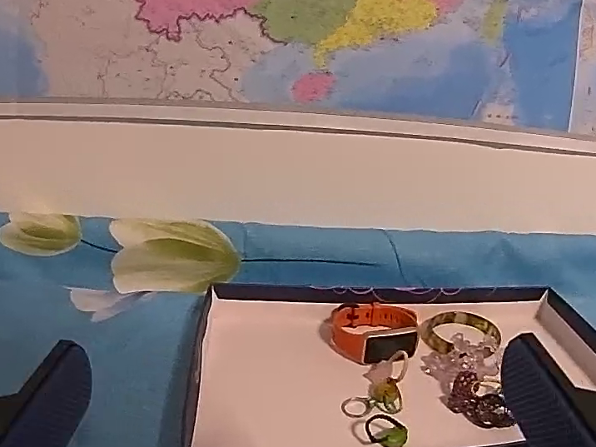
Estimate the orange watch's real width, not how big it looks in the image. Measure in m. A rough figure will do.
0.06
At what distance from the camera does the shallow dark blue box appear in m? A rough figure will do.
0.33
